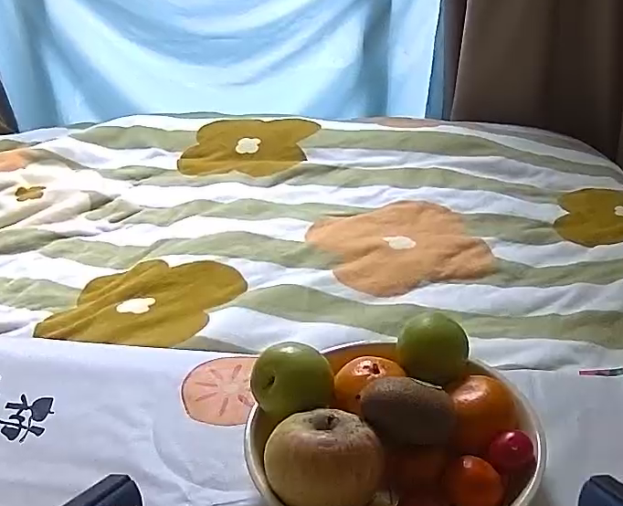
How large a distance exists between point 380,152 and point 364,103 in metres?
0.496

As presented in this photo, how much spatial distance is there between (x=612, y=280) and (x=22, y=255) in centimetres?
94.6

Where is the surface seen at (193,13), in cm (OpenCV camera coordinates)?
(-30.9, -62.4, 167.6)

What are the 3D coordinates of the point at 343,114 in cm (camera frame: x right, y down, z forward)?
(8.1, -37.0, 179.5)

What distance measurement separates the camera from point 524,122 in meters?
1.594

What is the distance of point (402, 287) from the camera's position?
0.965 m

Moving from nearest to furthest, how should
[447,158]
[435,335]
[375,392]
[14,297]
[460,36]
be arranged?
[375,392] → [435,335] → [14,297] → [447,158] → [460,36]

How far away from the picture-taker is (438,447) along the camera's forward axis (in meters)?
0.413

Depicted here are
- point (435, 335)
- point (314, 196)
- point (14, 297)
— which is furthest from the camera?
point (314, 196)

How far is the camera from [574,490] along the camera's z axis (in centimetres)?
42.2

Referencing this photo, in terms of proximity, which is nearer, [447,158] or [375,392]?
[375,392]

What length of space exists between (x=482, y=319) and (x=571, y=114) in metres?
0.895

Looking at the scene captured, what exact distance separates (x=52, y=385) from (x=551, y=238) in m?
0.819

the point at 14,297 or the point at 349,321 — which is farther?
the point at 14,297

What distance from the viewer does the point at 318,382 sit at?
1.432 feet

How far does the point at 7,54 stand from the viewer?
1739 millimetres

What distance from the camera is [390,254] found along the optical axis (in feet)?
3.378

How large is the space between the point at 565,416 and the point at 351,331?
16.37 inches

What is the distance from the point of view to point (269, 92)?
1769mm

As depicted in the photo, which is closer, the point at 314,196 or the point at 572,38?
the point at 314,196

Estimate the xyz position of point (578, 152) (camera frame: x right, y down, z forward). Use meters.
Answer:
(0.579, -0.228, 1.403)

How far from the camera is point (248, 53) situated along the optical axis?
1.724 metres

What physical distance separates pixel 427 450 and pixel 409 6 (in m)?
1.462
